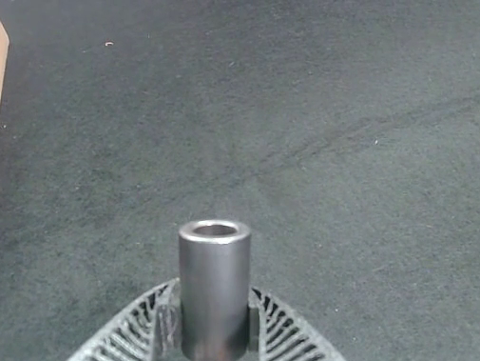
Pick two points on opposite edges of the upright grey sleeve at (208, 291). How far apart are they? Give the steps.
Actual size: about 1.8 cm
Opposite edges: (181, 291), (249, 291)
Apparent size = 249 - 181 = 68 px
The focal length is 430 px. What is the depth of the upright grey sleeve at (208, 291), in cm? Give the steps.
Depth = focal length * actual size / apparent size = 430 * 1.8 / 68 = 11.4 cm
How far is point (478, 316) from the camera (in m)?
0.18
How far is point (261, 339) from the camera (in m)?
0.10
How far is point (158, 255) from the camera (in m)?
0.20
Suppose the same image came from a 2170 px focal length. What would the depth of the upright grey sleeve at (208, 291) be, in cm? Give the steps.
Depth = focal length * actual size / apparent size = 2170 * 1.8 / 68 = 57.4 cm
